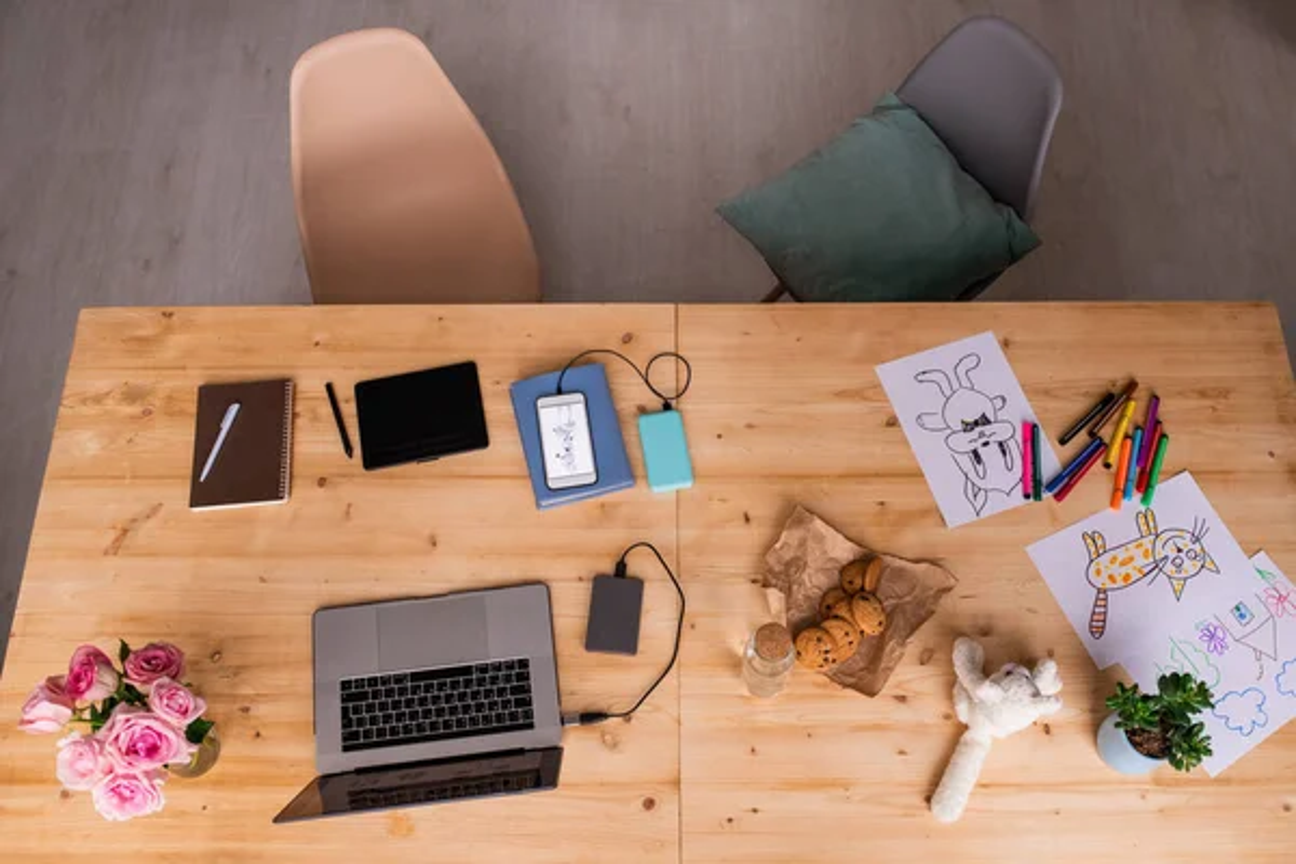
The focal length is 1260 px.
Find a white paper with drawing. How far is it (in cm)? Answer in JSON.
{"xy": [1141, 571], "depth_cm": 188.4}
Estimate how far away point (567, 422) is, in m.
1.951
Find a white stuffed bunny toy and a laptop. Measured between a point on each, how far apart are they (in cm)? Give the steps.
White stuffed bunny toy: pixel (990, 718), depth ~ 172.9 cm
Laptop: pixel (433, 703), depth ~ 180.1 cm
Offset across the image ~ 78.0 cm
Depth offset = 180.1 - 172.9 = 7.2 cm
Straight-line distance = sqrt(offset across the image**2 + depth offset**2) = sqrt(78.0**2 + 7.2**2) = 78.3 cm
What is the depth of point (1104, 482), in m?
1.939
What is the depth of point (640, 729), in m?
1.787
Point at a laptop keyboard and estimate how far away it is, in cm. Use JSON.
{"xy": [435, 705], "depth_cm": 180.0}
